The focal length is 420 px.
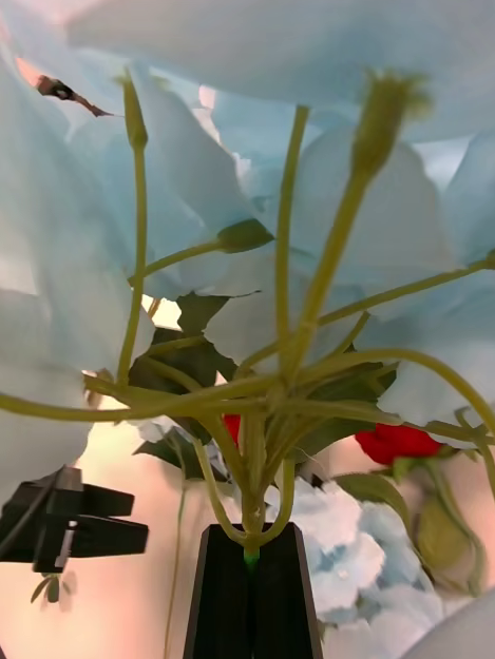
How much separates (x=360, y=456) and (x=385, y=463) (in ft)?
0.192

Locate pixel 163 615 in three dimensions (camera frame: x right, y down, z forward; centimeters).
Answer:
(-9.0, 30.6, 43.9)

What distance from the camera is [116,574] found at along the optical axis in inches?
20.20

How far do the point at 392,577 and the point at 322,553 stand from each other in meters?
0.055

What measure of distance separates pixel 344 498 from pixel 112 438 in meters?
0.469

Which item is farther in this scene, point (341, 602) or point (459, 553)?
point (459, 553)

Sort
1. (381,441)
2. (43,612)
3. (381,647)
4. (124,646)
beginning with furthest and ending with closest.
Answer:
(43,612) → (124,646) → (381,441) → (381,647)

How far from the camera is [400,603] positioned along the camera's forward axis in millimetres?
243

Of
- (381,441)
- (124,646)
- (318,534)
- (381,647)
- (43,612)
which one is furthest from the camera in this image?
(43,612)

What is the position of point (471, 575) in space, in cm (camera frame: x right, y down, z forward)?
(15.0, 16.5, 27.7)

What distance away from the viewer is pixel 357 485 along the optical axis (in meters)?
0.315

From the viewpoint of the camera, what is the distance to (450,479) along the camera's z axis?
310 millimetres

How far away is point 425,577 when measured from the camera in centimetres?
27.7

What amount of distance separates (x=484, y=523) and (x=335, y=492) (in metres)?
0.108

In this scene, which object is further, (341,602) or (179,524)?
(179,524)

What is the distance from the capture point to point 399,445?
29.2 cm

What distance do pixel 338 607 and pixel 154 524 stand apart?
33.4 cm

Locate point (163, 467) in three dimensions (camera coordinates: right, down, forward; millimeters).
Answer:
(-109, 179, 534)

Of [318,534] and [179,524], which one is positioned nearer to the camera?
[318,534]

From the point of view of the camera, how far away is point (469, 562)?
28.1 centimetres

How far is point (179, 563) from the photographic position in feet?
1.481

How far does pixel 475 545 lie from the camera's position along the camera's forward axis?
0.925 feet

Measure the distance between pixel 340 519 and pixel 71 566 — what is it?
19.67 inches
